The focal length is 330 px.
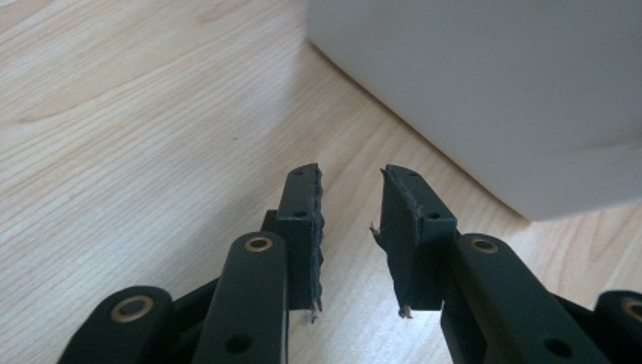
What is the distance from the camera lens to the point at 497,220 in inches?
6.27

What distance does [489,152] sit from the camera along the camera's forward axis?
139mm

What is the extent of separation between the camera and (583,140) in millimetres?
108

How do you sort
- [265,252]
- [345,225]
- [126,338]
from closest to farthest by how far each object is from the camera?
[126,338] → [265,252] → [345,225]

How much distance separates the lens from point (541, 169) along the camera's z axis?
0.13m

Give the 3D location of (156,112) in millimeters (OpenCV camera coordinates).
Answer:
(-74, -31, 148)

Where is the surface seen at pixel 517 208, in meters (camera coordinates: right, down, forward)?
(0.091, 0.012, 0.152)

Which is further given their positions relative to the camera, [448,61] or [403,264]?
[448,61]

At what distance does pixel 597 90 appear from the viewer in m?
0.10

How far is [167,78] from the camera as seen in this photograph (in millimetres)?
155

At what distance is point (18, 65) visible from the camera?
144mm

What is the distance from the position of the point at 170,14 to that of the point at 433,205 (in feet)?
0.54

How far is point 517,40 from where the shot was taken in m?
0.10

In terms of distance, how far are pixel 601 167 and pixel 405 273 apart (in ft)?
0.27

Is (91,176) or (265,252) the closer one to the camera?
(265,252)

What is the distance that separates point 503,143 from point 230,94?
4.81 inches

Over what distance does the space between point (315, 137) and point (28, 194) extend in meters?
0.12

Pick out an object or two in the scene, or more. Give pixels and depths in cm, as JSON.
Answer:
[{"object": "box wall", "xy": [491, 91], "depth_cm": 11.9}]
